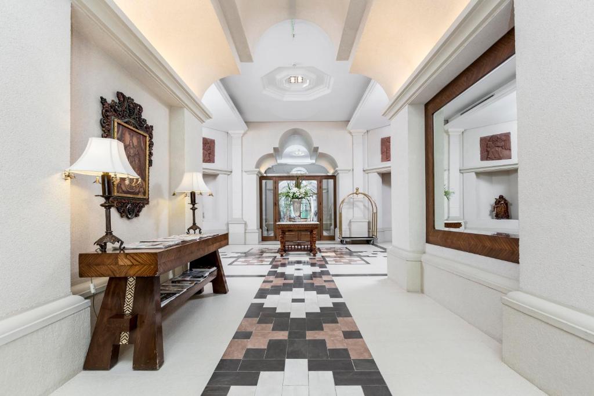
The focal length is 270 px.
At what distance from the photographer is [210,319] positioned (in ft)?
9.41

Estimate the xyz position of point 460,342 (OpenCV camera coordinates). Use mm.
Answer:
(1393, 1228, 2326)

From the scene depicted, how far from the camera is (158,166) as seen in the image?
3645mm

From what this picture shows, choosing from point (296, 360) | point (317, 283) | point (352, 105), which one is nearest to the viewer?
point (296, 360)

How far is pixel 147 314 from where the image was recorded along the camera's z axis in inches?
80.7

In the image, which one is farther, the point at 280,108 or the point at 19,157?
the point at 280,108

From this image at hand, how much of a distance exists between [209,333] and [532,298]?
2539mm

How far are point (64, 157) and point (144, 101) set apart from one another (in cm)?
165

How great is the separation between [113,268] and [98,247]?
0.73 metres

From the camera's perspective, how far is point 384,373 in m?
1.88

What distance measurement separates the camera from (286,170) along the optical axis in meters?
16.2

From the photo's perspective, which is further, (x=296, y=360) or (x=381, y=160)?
(x=381, y=160)

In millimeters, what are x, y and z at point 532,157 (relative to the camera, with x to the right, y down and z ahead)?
(1519, -262, 1763)

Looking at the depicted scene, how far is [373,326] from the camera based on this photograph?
267cm

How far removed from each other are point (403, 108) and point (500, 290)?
9.04ft

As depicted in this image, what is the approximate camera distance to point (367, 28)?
3.50m

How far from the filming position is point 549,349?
1627 mm

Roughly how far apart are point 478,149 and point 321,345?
256 cm

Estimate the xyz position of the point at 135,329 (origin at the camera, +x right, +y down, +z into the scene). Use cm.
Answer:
(-121, 99, 205)

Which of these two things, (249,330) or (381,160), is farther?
(381,160)

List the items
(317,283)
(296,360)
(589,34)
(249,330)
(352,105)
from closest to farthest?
(589,34) → (296,360) → (249,330) → (317,283) → (352,105)

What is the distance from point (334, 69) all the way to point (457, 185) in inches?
165

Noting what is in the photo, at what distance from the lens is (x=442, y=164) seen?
3.56 metres
